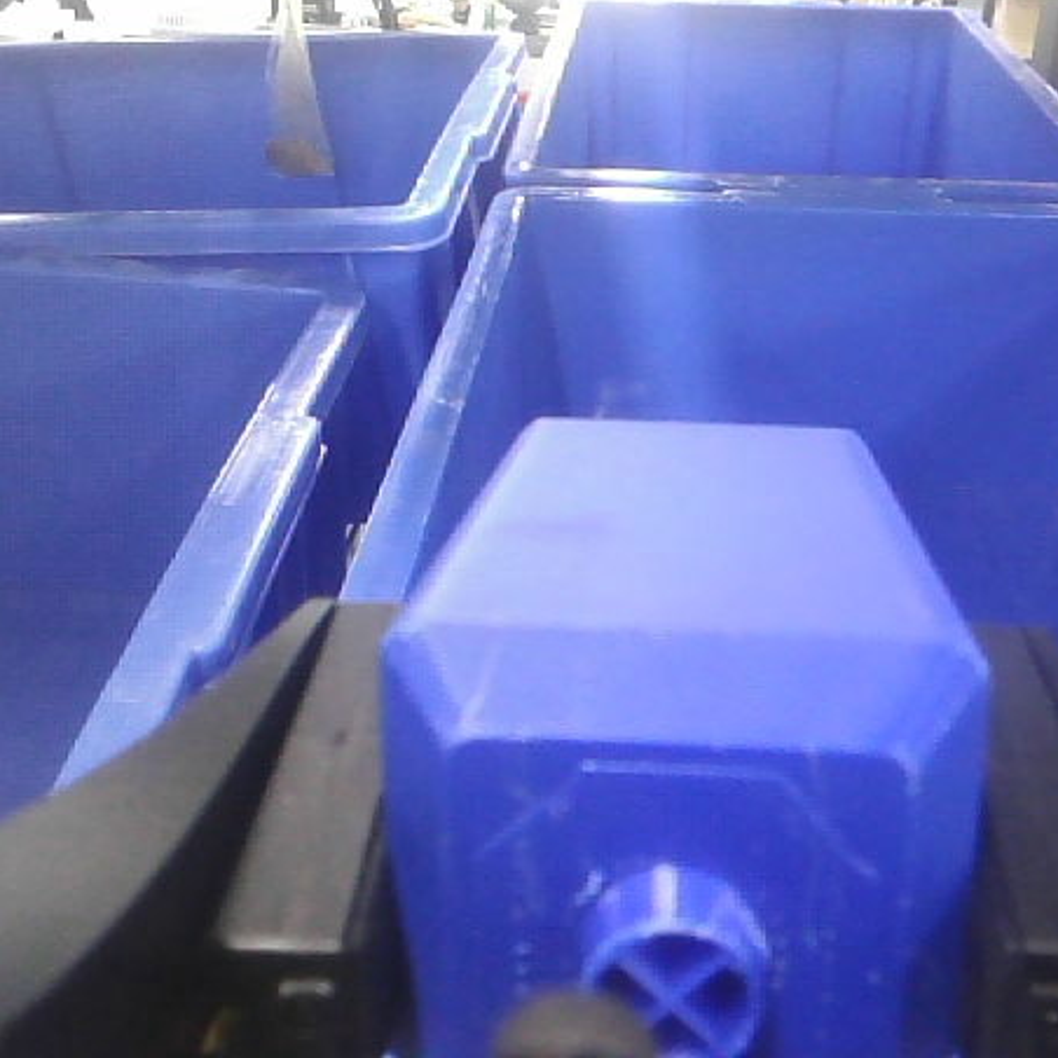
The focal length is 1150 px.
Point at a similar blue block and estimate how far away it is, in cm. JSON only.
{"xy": [689, 677], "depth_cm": 7.4}
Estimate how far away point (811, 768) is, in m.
0.070
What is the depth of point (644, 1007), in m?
0.072
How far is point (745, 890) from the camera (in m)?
0.073
